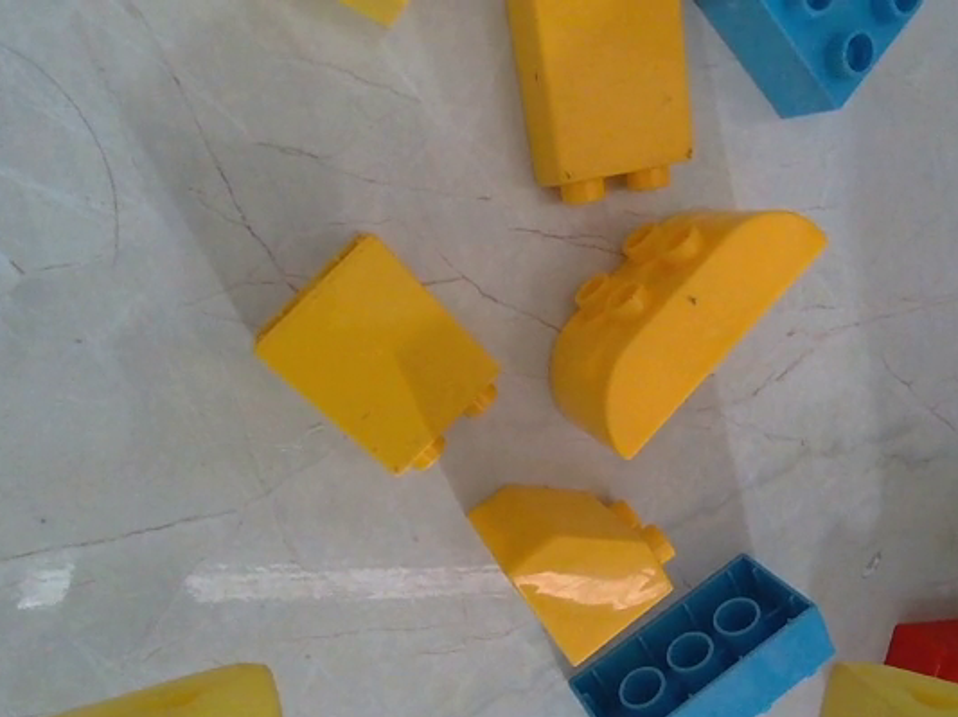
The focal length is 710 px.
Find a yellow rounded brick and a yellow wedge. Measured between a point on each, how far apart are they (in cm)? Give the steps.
Yellow rounded brick: pixel (673, 333), depth ≈ 14.1 cm
Yellow wedge: pixel (372, 351), depth ≈ 13.7 cm
Offset across the image ≈ 5.9 cm
Depth offset = 14.1 − 13.7 = 0.4 cm
Straight-line distance = √(offset across the image² + depth offset²) = √(5.9² + 0.4²) = 5.9 cm
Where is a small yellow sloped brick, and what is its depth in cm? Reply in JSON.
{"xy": [570, 566], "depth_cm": 14.8}
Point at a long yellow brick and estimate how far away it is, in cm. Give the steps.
Pixel: (601, 90)
Opposite edges: (523, 104), (690, 88)
Apparent size = √((690 − 523)² + (104 − 88)²) = 168 px
True size ≈ 3.4 cm
Distance from the camera = focal length × true size ÷ apparent size = 710 × 3.4 ÷ 168 = 14.4 cm
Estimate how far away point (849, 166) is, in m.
0.182
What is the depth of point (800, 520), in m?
0.211
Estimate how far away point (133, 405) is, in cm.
13.9
